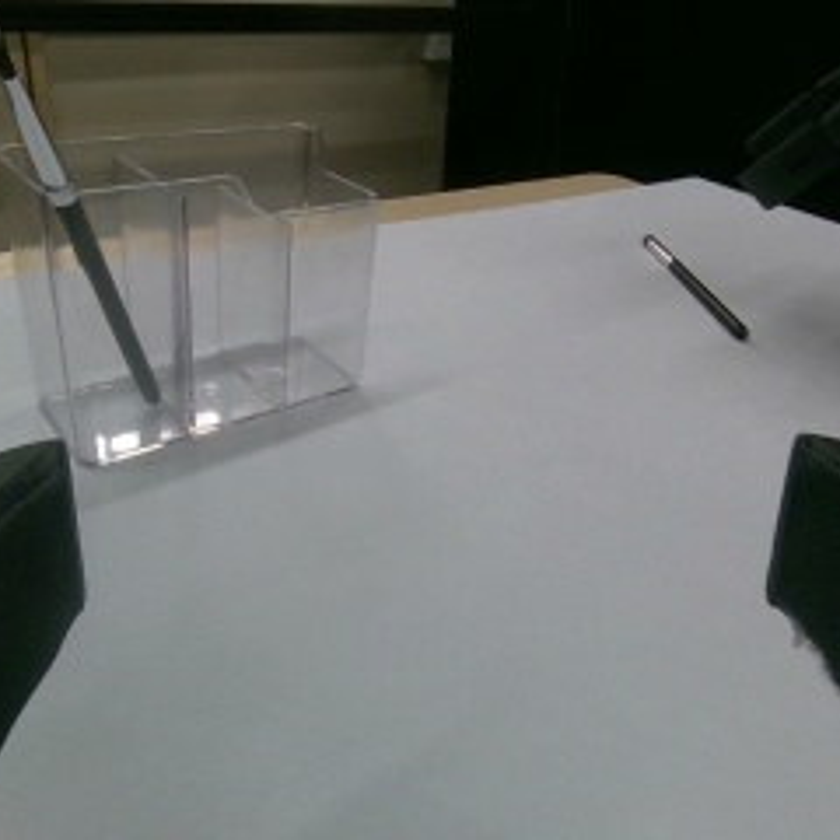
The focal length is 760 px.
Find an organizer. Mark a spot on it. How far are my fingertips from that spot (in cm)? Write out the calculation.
Where the fingertips would meet: at (416, 470), depth ≈ 11.4 cm
Organizer: at (232, 229), depth ≈ 26.0 cm
Ahead = object depth - fingertip depth = 26.0 - 11.4 = 14.6 cm
Right of the fingertips ≈ -5.0 cm
Down from the fingertips ≈ -7.3 cm
Distance = √(ahead² + right² + down²) = √(14.6² + (-5.0)² + (-7.3)²) = 17.1 cm
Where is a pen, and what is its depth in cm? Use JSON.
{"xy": [656, 250], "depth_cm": 51.4}
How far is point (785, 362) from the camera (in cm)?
39.4
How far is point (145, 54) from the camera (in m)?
1.439
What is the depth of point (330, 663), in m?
0.212
